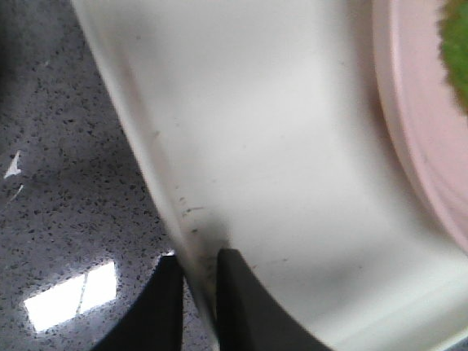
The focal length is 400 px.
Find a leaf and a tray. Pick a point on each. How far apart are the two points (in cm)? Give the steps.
Leaf: at (456, 32), depth ≈ 11.8 cm
Tray: at (273, 123), depth ≈ 12.4 cm
Gap across the image ≈ 5.9 cm
Depth gap = 12.4 - 11.8 = 0.6 cm
Total distance = sqrt(gap across the image^2 + depth gap^2) = sqrt(5.9^2 + 0.6^2) = 5.9 cm
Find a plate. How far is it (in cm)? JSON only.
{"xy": [420, 123], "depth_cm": 12.3}
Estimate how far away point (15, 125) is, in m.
0.191
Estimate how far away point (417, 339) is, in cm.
14.4
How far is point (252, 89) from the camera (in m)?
0.121
